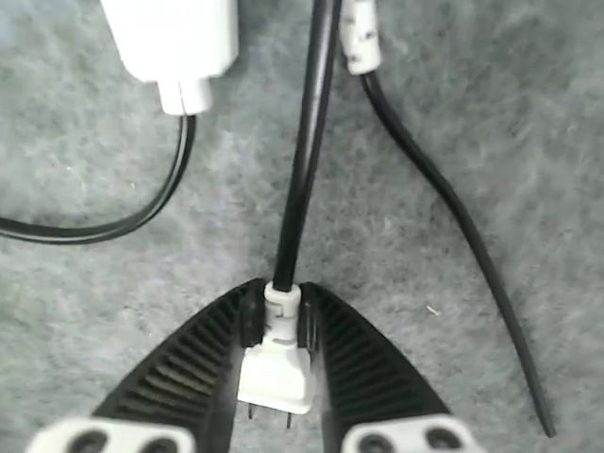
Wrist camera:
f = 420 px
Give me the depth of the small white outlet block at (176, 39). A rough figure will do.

About 0.07 m.

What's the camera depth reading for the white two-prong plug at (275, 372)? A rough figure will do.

About 0.13 m.

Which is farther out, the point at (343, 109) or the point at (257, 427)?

The point at (257, 427).

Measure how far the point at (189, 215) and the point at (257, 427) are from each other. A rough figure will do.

About 0.08 m.

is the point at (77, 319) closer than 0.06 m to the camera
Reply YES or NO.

NO.

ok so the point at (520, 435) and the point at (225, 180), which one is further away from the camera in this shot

The point at (520, 435).

